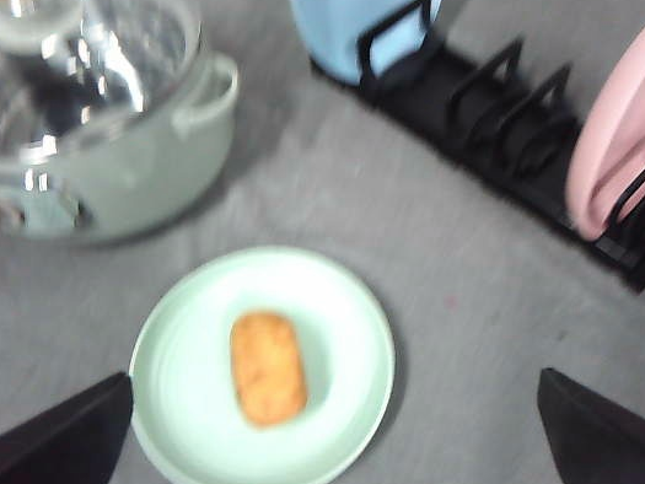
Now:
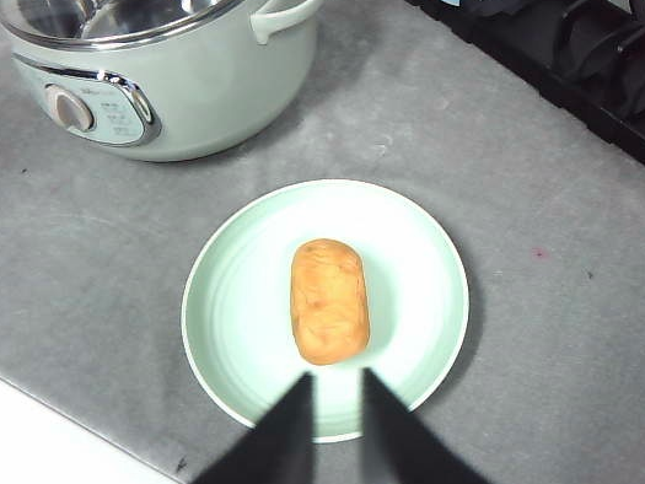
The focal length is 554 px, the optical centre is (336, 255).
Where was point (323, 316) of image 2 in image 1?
[264, 384]
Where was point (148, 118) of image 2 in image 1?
[76, 212]
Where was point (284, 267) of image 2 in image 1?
[223, 336]
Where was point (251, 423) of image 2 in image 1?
out of view
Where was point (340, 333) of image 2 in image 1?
[281, 398]
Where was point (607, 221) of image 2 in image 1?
[504, 268]
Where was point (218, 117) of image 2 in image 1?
[148, 200]
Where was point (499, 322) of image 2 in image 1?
[421, 368]
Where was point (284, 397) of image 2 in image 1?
on the gripper
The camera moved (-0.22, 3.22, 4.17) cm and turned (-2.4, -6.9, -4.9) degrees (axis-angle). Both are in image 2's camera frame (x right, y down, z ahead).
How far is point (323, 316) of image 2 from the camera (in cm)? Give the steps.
Same point in image 1: (264, 384)
Lens distortion: small
With the camera's turn undone = (264, 384) rotated by (2.4, 6.9, 4.9) degrees = (322, 355)
Parallax in y = 355 - 316 = 39 px
Pixels from centre = 355 - 255 = 100 px
Depth = (focal length * move down - pixels from centre * move ahead) / parallax = (554 * 3.22 - 100 * 4.17) / 39 = (1783.88 - 417) / 39 = 1366.88 / 39 = 35.0 cm
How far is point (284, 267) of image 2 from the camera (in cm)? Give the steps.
Same point in image 1: (223, 336)
Lens distortion: small
With the camera's turn undone = (223, 336) rotated by (2.4, 6.9, 4.9) degrees = (286, 304)
Parallax in y = 304 - 267 = 37 px
Pixels from centre = 304 - 255 = 49 px
Depth = (focal length * move down - pixels from centre * move ahead) / parallax = (554 * 3.22 - 49 * 4.17) / 37 = (1783.88 - 204.33) / 37 = 1579.55 / 37 = 42.7 cm
